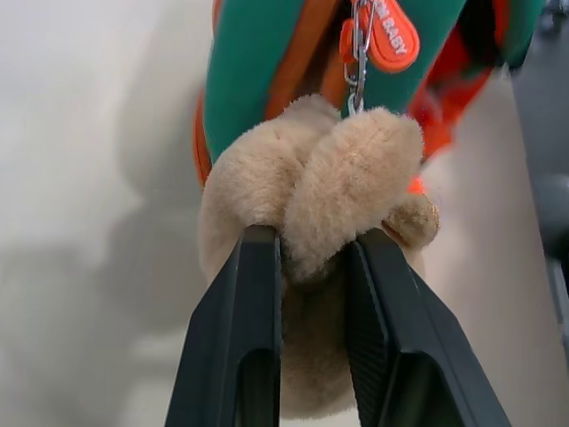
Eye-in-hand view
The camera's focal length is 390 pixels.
**Which one is less deep in the scene, the orange tag at <390, 35> or pixel <383, 416>?**
pixel <383, 416>

**Say whether pixel <319, 287> is located less than 0.2 metres from the camera that shot this.**
yes

**Which is farther out, pixel <306, 229> or pixel <280, 77>?**
pixel <280, 77>

**What distance is there between the orange tag at <390, 35> and pixel <306, 229> (metres)?**
0.064 metres

